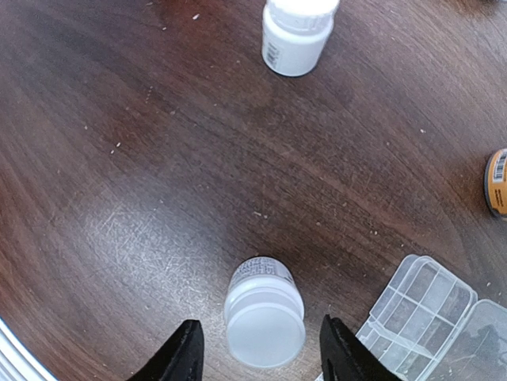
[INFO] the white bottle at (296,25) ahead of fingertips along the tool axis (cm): 5.2
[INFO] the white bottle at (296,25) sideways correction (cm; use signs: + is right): +1.4
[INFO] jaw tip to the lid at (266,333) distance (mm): 10
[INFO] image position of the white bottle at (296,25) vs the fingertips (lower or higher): higher
